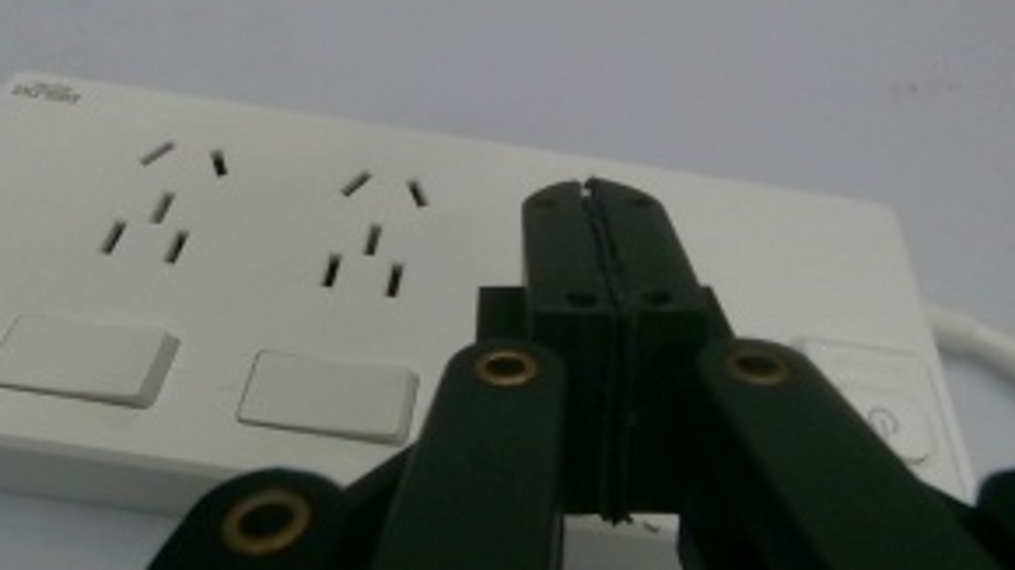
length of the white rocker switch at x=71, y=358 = 3 centimeters
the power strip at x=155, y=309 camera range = 14 centimeters
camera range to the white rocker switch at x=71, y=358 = 13 centimeters
